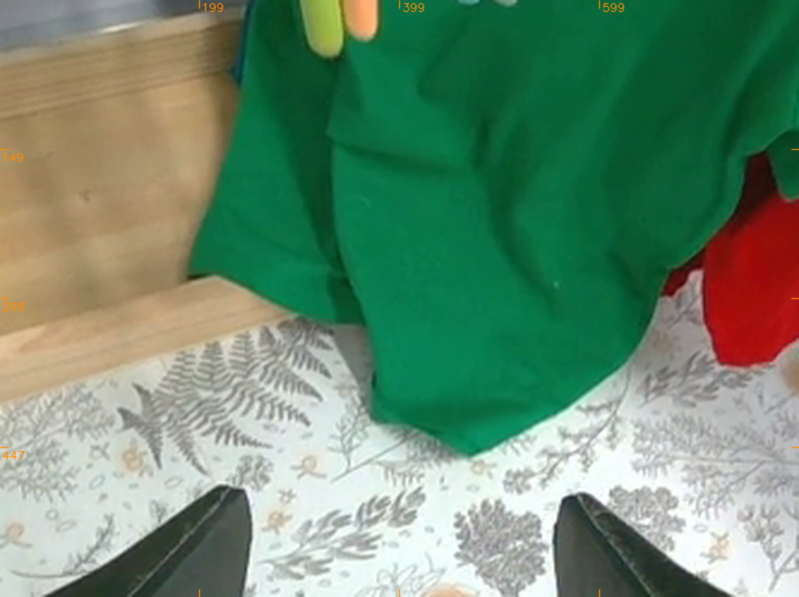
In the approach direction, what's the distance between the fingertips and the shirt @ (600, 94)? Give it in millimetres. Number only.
361

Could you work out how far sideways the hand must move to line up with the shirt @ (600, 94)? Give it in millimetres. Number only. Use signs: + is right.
105

